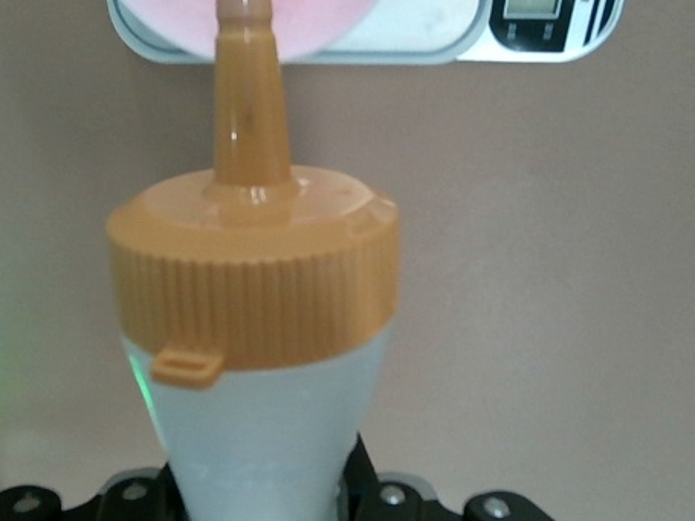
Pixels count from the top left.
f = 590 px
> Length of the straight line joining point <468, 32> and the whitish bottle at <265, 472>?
Approximately 18.1 cm
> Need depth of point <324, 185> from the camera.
Approximately 28.4 cm
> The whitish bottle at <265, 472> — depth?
Approximately 10.3 cm
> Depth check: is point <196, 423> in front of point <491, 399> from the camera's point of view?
Yes
